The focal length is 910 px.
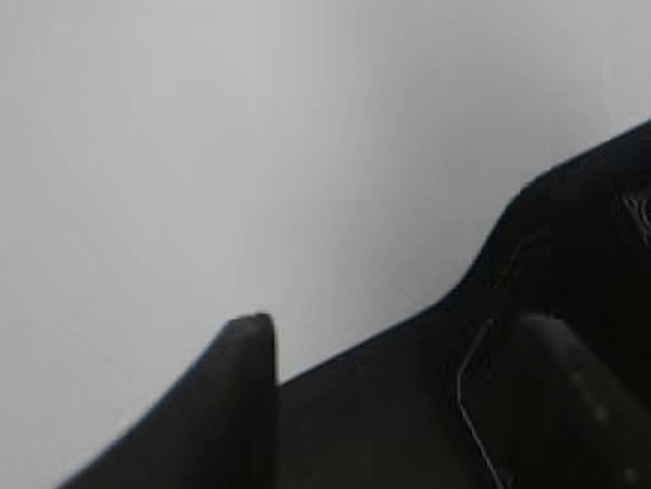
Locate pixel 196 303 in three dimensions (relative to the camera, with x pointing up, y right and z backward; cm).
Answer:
(-2.0, -4.5, -32.6)

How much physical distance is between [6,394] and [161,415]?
0.843 ft

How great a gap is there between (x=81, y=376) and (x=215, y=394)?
24.5 centimetres

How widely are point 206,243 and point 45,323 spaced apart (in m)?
0.062

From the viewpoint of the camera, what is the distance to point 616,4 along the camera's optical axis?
1.016 ft

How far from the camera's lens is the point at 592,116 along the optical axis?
0.313 meters

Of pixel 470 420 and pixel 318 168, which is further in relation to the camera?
pixel 470 420

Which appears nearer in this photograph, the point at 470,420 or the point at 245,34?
the point at 245,34

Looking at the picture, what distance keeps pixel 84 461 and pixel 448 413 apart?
747mm

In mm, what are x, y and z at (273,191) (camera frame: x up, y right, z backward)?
(19, -18, -322)

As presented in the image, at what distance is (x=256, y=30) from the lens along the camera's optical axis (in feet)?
1.046

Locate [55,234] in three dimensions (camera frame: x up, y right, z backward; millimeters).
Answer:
(4, -94, -328)

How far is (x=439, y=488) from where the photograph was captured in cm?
108.7

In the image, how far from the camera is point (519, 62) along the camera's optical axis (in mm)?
313

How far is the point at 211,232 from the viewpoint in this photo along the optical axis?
32.4cm

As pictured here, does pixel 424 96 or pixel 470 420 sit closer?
pixel 424 96

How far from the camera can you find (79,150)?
325mm

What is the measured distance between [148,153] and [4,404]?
0.098 m

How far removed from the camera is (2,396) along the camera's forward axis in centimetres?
33.2

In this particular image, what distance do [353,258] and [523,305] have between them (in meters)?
0.696

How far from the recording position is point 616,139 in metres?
0.314
